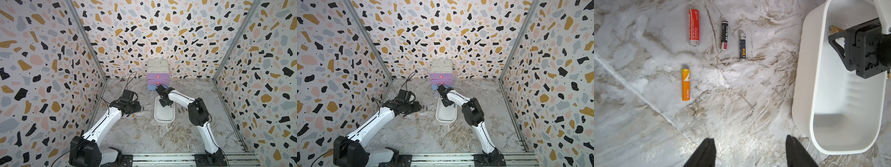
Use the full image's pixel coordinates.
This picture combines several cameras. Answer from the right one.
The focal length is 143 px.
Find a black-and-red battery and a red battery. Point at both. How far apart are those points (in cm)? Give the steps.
Black-and-red battery: at (724, 35), depth ~ 22.1 cm
Red battery: at (694, 27), depth ~ 20.3 cm
Offset across the image ~ 4.0 cm
Depth offset = 22.1 - 20.3 = 1.8 cm
Distance = sqrt(offset across the image**2 + depth offset**2) = sqrt(4.0**2 + 1.8**2) = 4.4 cm
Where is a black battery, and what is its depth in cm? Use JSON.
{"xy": [742, 45], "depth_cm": 23.3}
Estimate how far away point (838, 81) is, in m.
0.31
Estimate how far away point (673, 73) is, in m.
0.20
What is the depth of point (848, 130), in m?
0.28
